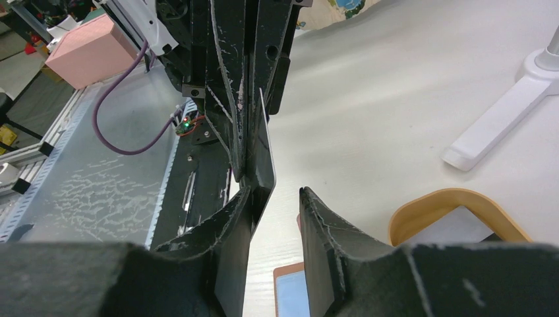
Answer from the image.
<question>Work out which of pixel <189, 242> and pixel <312, 41> is closer to the camera.
A) pixel <312, 41>
B) pixel <189, 242></question>
<answer>B</answer>
<question>I want to know how far pixel <411, 130> is from pixel <198, 28>.
A) 149 millimetres
B) 303 millimetres</question>
<answer>B</answer>
<question>How far off is pixel <514, 232> from whoever took this picture?
A) 521 millimetres
B) 241 millimetres
C) 111 millimetres</question>
<answer>B</answer>
<question>Please compute the straight-line distance between pixel <189, 242> and pixel <312, 41>.
A) 2985 millimetres
B) 1735 millimetres
C) 586 millimetres
D) 1009 millimetres</question>
<answer>C</answer>
